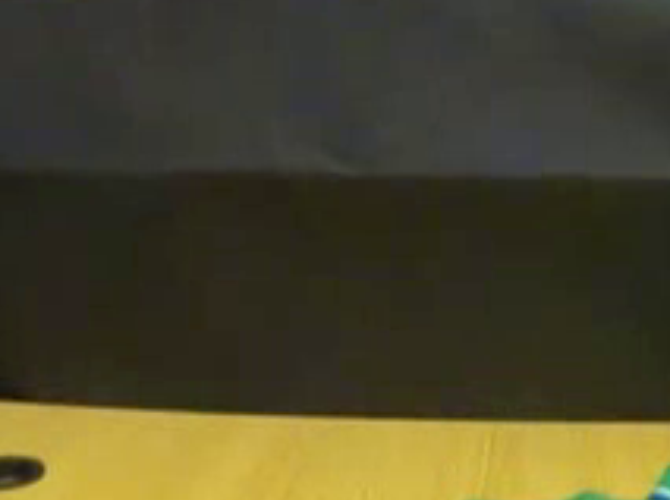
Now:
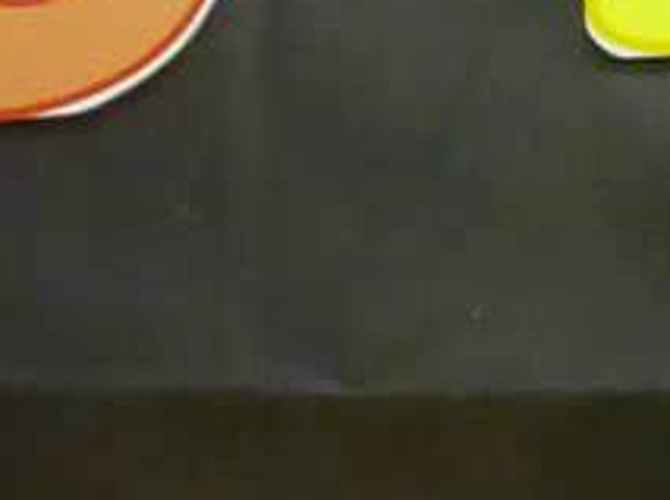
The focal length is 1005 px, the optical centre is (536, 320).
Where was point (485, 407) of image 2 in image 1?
[458, 185]
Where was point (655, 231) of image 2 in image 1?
[589, 61]
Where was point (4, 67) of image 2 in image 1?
out of view
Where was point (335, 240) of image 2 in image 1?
[355, 61]
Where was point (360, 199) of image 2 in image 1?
[376, 33]
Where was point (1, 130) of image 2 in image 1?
out of view
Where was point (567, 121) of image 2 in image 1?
out of view
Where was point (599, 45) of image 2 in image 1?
out of view
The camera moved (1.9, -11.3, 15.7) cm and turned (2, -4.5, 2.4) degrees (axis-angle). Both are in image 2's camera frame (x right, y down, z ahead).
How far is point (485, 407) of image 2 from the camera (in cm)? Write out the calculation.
Same point in image 1: (458, 185)
Lens distortion: too large to triangulate
Estimated depth ~ 44.1 cm
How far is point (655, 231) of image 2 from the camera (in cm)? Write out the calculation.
Same point in image 1: (589, 61)
Lens distortion: too large to triangulate
Estimated depth ~ 42.1 cm
